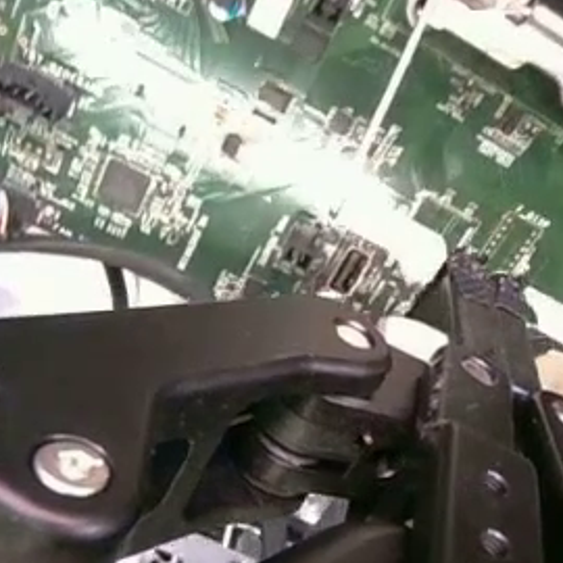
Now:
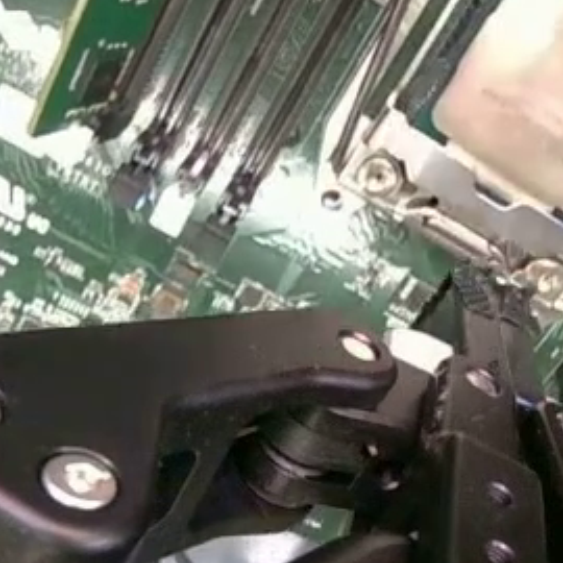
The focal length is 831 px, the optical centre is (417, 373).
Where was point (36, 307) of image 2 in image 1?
[122, 144]
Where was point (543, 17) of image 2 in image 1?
out of view
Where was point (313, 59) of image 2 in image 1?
out of view
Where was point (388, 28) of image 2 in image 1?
out of view
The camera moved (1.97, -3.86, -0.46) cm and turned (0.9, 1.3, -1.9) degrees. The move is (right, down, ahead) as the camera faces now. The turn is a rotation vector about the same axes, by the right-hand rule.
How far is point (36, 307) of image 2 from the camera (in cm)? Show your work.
Match in image 1: (122, 144)
Lens distortion: small
With the camera's turn undone = (122, 144) rotated by (-0.9, -1.3, 1.9) degrees = (110, 146)
Shift in y = 146 − 307 = -161 px
Pixels from centre = 146 − 373 = -227 px
Depth = (focal length × move down − pixels from centre × move ahead) ÷ shift = (831 × (-3.86) − (-227) × (-0.46)) ÷ (-161) = (-3207.66 − 104.42) ÷ (-161) = -3312.08 ÷ (-161) = 20.6 cm
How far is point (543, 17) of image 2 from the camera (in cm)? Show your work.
Match in image 1: out of view, so can't triangulate
Depth by eye ≈ 16.2 cm
